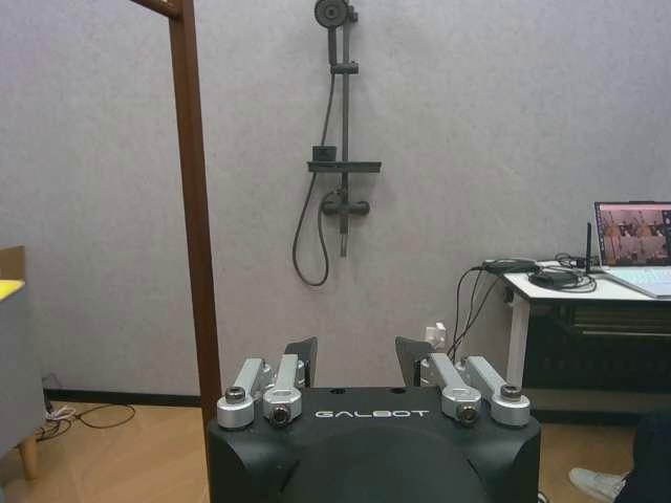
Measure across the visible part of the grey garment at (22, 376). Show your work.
Actual size ≈ 50.7 cm
Edge pixels: (22, 290), (22, 440)
Size in pixels = 440 - 290 = 150 px
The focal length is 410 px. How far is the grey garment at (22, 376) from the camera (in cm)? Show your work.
Distance from the camera = focal length · actual size / size in pixels = 410 · 50.7 / 150 = 138.6 cm
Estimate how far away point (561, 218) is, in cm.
163.6
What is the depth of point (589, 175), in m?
1.59
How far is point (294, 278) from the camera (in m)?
1.76
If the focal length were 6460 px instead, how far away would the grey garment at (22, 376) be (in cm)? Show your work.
Distance from the camera = focal length · actual size / size in pixels = 6460 · 50.7 / 150 = 2183.5 cm
